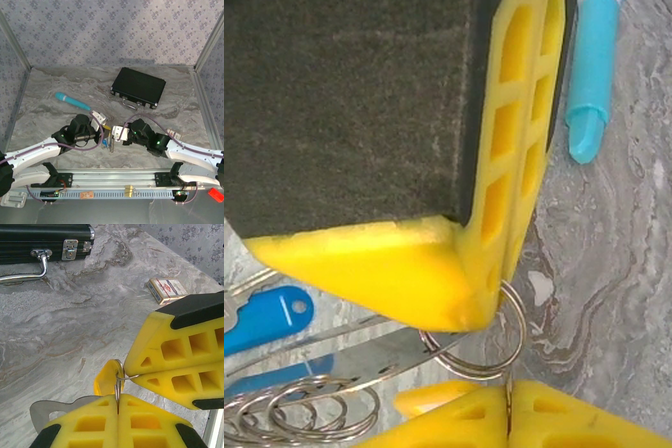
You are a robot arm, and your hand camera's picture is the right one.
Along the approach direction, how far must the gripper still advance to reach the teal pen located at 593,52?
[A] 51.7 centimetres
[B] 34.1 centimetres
[B]
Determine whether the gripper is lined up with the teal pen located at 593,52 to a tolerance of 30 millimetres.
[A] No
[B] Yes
[A]
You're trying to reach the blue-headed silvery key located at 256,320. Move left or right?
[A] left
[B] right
[A]
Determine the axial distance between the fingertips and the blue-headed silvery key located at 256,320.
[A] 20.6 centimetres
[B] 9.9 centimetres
[B]
